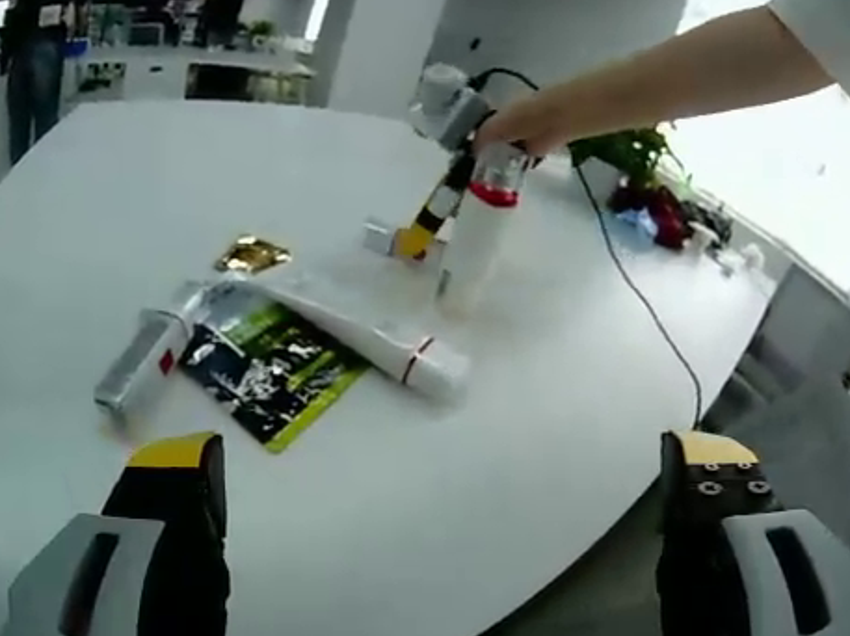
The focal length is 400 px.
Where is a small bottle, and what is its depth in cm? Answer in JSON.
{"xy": [493, 192], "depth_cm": 32.3}
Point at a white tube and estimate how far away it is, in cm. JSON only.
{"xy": [402, 350], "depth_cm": 27.7}
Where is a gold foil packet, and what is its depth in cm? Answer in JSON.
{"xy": [250, 253], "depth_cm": 36.0}
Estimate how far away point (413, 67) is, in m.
2.743
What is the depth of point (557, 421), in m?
0.293
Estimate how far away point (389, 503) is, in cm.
19.7
